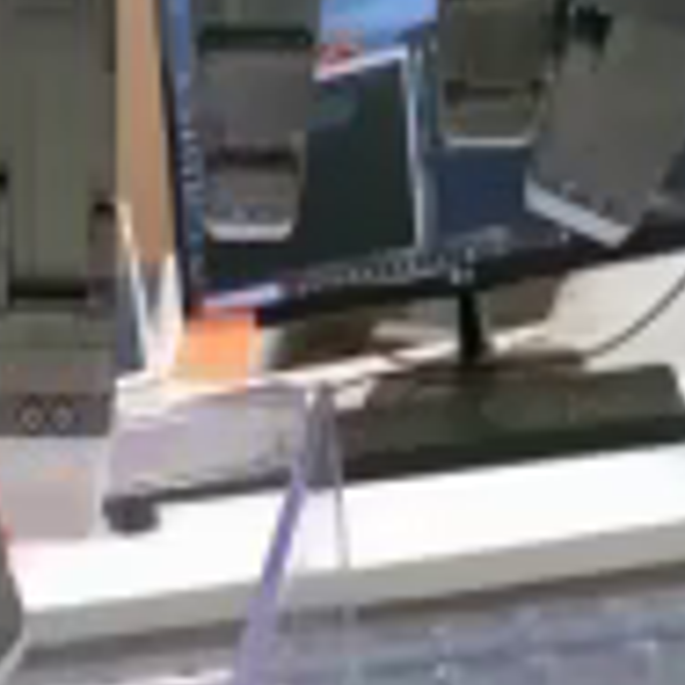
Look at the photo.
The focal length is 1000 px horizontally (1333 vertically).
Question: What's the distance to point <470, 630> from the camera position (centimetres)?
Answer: 29cm.

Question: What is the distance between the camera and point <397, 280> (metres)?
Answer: 0.95m.

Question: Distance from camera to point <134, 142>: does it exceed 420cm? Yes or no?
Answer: No.

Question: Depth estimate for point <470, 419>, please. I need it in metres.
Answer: 0.80m.

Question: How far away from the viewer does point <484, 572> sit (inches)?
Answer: 23in.

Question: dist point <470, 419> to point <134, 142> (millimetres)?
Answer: 2039mm.

